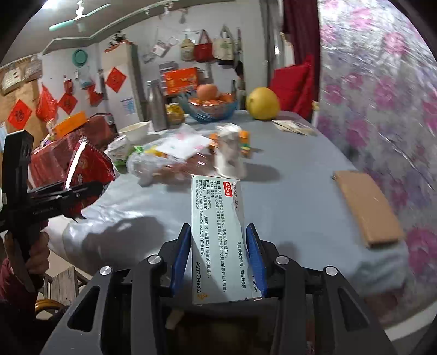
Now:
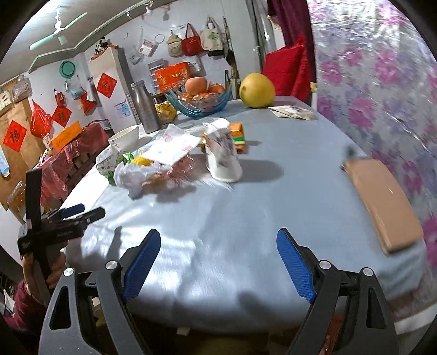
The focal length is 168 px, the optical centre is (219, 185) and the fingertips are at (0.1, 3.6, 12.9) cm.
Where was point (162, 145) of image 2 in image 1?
[175, 142]
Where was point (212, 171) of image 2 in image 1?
[220, 169]
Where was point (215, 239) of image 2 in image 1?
[218, 229]
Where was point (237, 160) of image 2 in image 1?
[243, 163]
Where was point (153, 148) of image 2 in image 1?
[166, 143]
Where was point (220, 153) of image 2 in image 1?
[229, 154]
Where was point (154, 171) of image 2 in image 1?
[166, 163]
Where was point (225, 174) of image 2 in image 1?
[231, 172]
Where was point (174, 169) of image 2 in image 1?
[186, 163]
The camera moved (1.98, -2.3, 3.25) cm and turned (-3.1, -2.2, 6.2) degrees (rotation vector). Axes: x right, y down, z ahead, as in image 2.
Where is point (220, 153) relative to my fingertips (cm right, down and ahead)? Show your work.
Same point in image 1: (229, 154)
Lens distortion: small
Without the rotation = (229, 154) rotated by (3.1, 2.2, -6.2) degrees = (232, 143)
Parallax in x = 232 − 220 = 12 px
Pixels from centre = 232 − 219 = 13 px
Depth = (focal length × move right − pixels from centre × move ahead) / parallax = (168 × 1.98 − 13 × 3.25) / 12 = (332.64 − 42.25) / 12 = 290.39 / 12 = 24.2 cm
Right of the camera = (x − centre x) × depth / focal length = (220 − 219) × 24.2 / 168 = 0.1 cm
Down from the camera = (y − centre y) × depth / focal length = (153 − 185) × 24.2 / 168 = -4.6 cm
From the fingertips = (right, down, depth) − fingertips = (0.1, -4.6, 24.2) − (0.1, 3.6, 12.9) = (0.0, -8.2, 11.3) cm
Between the fingers? no
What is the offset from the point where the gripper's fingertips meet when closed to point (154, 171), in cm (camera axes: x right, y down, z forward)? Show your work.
Same point in image 1: (166, 163)
Lens distortion: too large to triangulate
Depth by eye ≈ 25.6 cm
Right of the camera ≈ -10.6 cm
Down from the camera ≈ -2.3 cm
From the fingertips = (right, down, depth) − fingertips = (-10.6, -2.3, 25.6) − (0.1, 3.6, 12.9) = (-10.7, -5.9, 12.7) cm
Between the fingers? no
